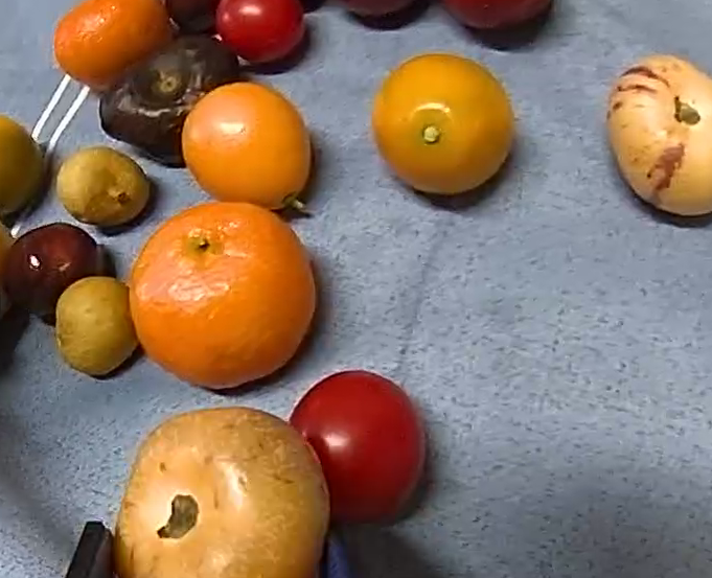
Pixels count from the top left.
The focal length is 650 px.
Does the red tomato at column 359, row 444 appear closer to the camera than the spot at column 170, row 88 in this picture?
yep
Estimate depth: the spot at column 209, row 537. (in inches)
I'd say 3.9 inches.
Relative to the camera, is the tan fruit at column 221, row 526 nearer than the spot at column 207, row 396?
yep
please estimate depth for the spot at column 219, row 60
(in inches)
Close to 7.7 inches.
